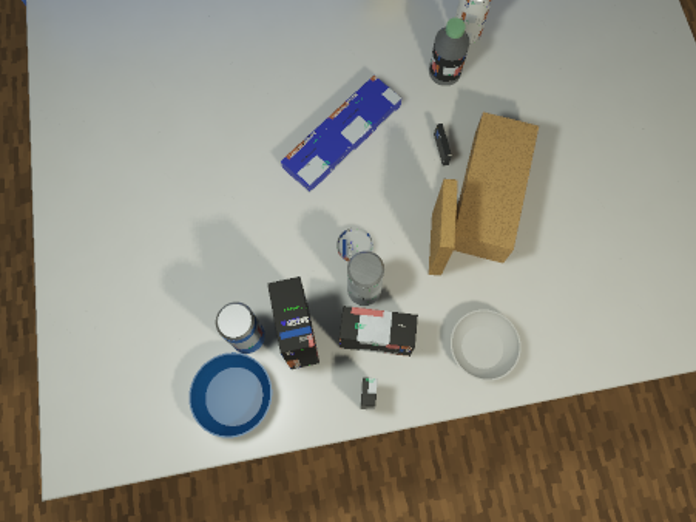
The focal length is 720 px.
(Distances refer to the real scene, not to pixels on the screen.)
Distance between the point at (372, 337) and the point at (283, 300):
150 millimeters
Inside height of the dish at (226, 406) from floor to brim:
34 millimeters
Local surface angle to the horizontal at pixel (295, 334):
0 deg
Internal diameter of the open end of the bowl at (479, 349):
101 millimeters
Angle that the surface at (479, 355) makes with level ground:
0 deg
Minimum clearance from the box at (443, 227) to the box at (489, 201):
8 millimeters
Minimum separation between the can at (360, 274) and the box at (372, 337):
21 millimeters
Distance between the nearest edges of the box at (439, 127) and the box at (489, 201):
30 millimeters
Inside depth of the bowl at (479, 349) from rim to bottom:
27 millimeters
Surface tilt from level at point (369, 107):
0 deg
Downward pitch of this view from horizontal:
75 deg
